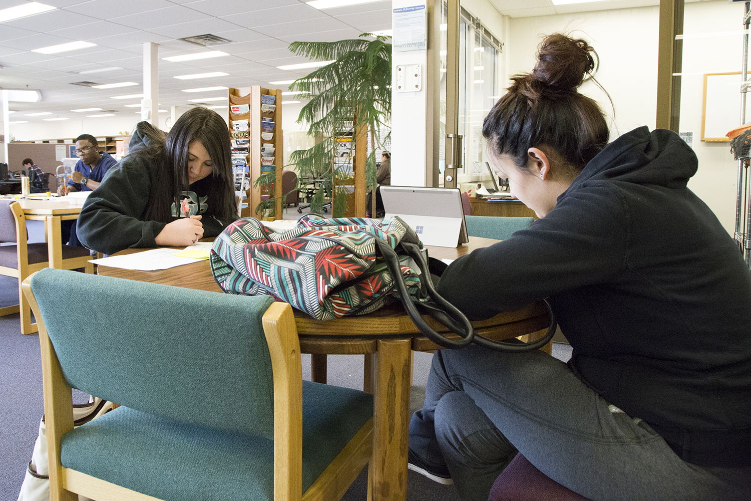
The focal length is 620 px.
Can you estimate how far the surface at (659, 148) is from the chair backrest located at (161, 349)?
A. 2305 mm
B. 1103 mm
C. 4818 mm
B.
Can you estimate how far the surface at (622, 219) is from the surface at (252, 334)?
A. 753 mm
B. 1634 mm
A.
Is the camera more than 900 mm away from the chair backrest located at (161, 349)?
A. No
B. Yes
B.
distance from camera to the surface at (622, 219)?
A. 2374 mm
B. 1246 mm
B.
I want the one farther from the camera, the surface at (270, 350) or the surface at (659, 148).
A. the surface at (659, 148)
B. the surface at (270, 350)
A.
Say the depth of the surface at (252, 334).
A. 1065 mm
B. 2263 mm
A.
